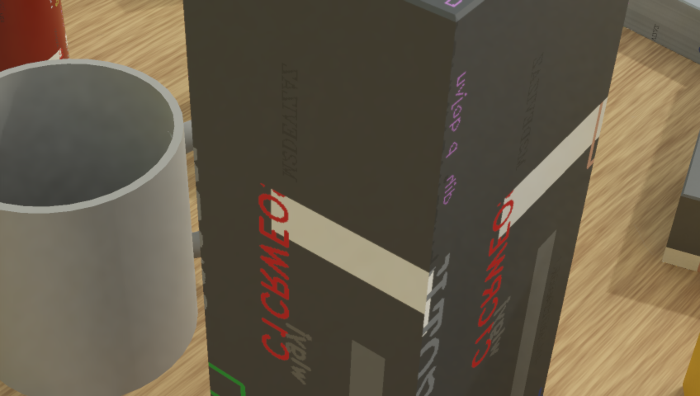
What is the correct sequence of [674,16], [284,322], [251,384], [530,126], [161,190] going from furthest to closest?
1. [674,16]
2. [161,190]
3. [251,384]
4. [284,322]
5. [530,126]

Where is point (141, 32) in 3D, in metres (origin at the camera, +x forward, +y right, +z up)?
(0.588, -0.103, 0.082)

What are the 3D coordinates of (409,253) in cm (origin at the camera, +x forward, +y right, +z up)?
(24.7, 1.2, -1.2)

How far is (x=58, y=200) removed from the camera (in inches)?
17.77

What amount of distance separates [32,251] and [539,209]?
163mm

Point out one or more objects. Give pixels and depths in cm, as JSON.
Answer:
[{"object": "mug", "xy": [101, 256], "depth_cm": 37.2}]

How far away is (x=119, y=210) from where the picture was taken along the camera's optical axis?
1.197ft

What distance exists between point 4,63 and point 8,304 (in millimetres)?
159

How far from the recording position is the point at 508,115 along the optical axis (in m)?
0.245

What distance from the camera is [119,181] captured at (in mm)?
447

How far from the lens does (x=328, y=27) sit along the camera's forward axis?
22.7 cm

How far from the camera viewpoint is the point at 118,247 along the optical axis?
0.374m

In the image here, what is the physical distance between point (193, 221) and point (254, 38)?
25.2cm

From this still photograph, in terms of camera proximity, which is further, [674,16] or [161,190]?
[674,16]

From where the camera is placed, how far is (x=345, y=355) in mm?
282

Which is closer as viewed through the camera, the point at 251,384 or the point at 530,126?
the point at 530,126

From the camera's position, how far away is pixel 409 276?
251 mm

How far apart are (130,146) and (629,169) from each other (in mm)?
220
